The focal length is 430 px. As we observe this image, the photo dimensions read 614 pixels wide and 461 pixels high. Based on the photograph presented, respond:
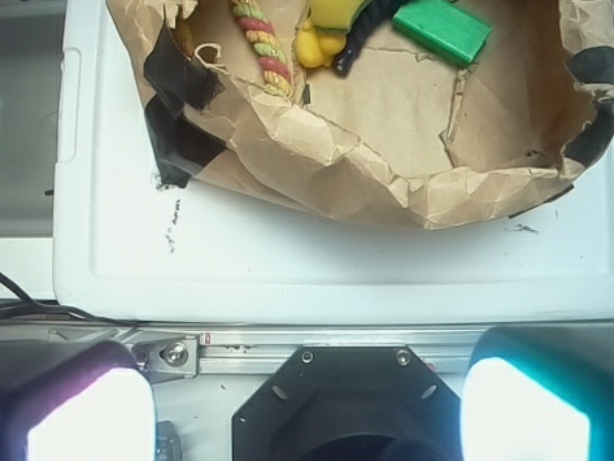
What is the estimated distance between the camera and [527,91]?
27.5 cm

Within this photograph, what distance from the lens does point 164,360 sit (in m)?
0.268

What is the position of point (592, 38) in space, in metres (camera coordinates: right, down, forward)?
(0.133, -0.089, 0.188)

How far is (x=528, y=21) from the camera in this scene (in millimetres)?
270

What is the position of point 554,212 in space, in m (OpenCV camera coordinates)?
(0.159, -0.011, 0.273)

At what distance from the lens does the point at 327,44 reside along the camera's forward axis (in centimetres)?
26.0

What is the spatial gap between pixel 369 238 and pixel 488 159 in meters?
0.093

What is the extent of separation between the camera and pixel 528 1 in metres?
0.268

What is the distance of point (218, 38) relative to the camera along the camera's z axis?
0.276 meters

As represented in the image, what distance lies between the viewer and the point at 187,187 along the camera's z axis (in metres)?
0.268

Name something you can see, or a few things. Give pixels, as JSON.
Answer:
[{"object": "green sponge", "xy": [440, 26]}]

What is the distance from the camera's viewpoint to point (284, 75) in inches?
10.43
